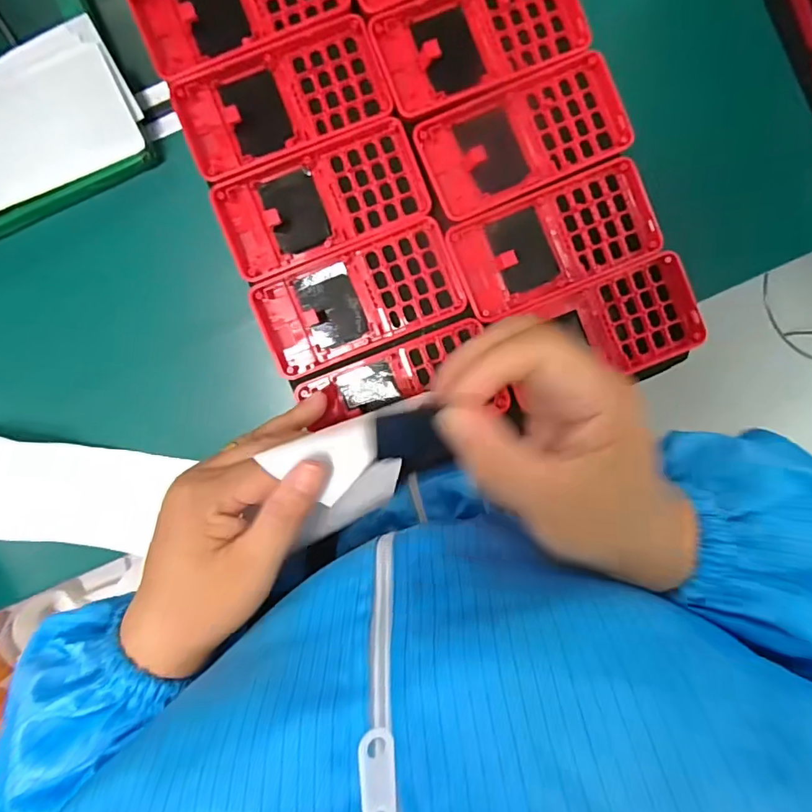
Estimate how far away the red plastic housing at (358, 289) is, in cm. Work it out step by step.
Edges: (262, 336), (453, 258)
Real size ~ 12.8 cm
Size in the image = sqrt((453 - 262)**2 + (336 - 258)**2) = 206 px
Focal length ~ 490 px
Depth = focal length * real size / size in the image = 490 * 12.8 / 206 = 30.4 cm
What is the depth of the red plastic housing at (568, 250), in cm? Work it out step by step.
Edges: (461, 278), (648, 198)
Real size ~ 12.4 cm
Size in the image = sqrt((648 - 461)**2 + (278 - 198)**2) = 203 px
Depth = focal length * real size / size in the image = 490 * 12.4 / 203 = 29.9 cm
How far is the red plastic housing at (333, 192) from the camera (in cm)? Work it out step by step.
Edges: (225, 236), (417, 161)
Real size ~ 12.6 cm
Size in the image = sqrt((417 - 225)**2 + (236 - 161)**2) = 206 px
Depth = focal length * real size / size in the image = 490 * 12.6 / 206 = 30.0 cm
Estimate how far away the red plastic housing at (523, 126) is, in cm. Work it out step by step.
Edges: (426, 176), (619, 94)
Real size ~ 12.7 cm
Size in the image = sqrt((619 - 426)**2 + (176 - 94)**2) = 210 px
Depth = focal length * real size / size in the image = 490 * 12.7 / 210 = 29.6 cm
